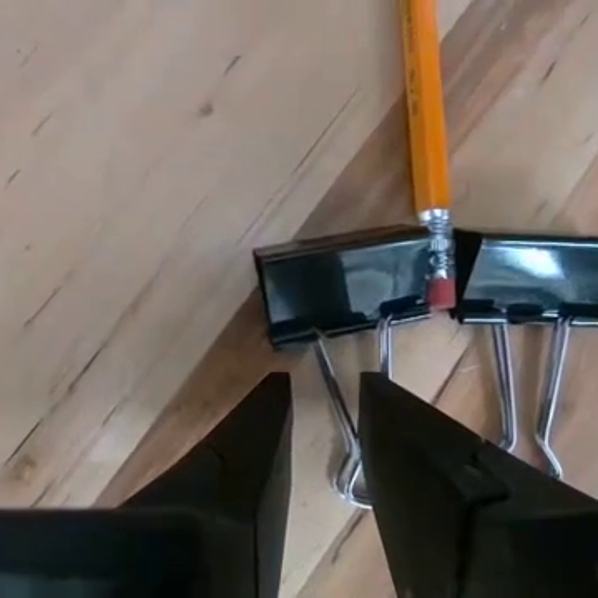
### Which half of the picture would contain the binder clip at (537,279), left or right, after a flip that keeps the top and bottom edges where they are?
Left

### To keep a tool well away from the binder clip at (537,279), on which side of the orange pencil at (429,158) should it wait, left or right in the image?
Left

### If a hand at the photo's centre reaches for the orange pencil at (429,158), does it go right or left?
Right

